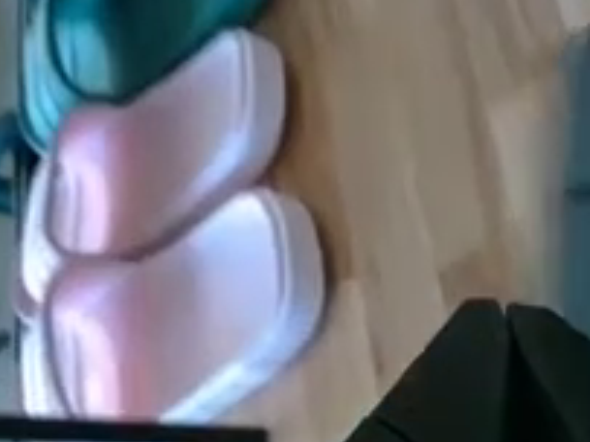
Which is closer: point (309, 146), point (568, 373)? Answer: point (568, 373)
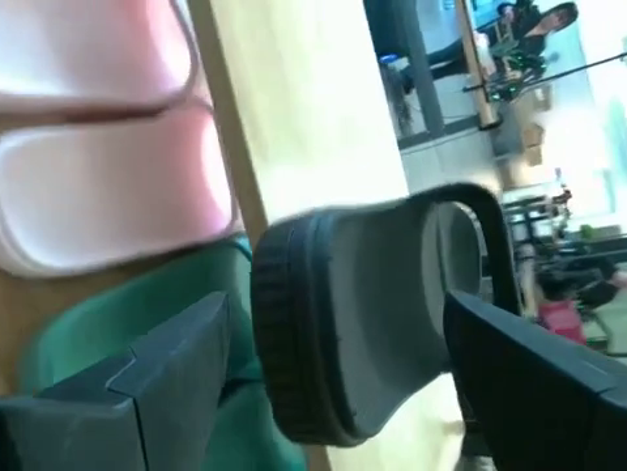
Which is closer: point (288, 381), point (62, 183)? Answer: point (288, 381)
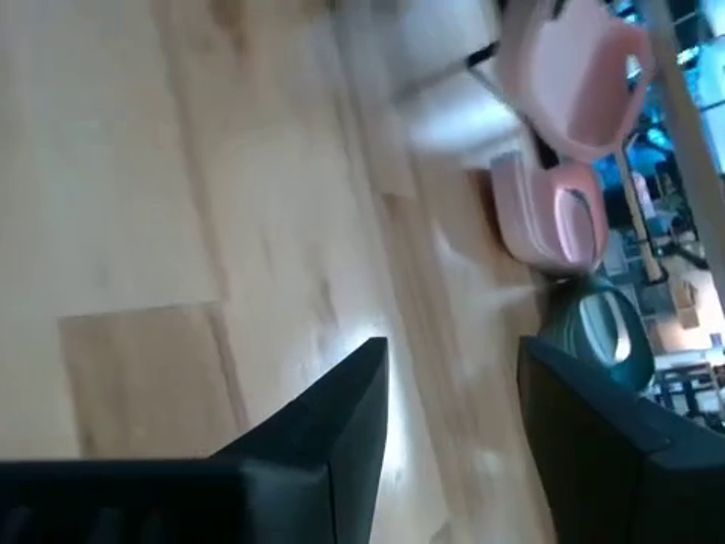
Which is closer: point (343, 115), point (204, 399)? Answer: point (204, 399)
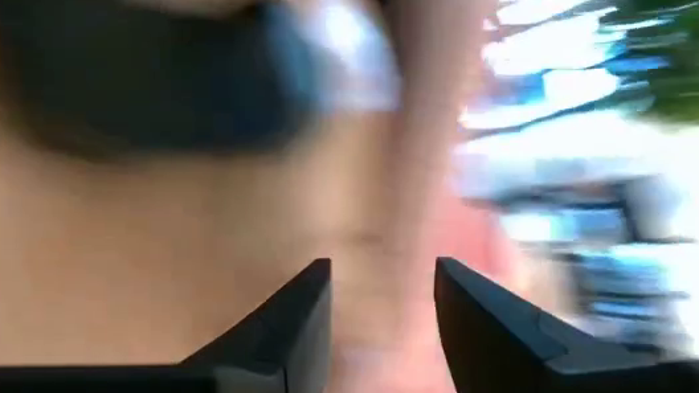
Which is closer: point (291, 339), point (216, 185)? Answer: point (291, 339)
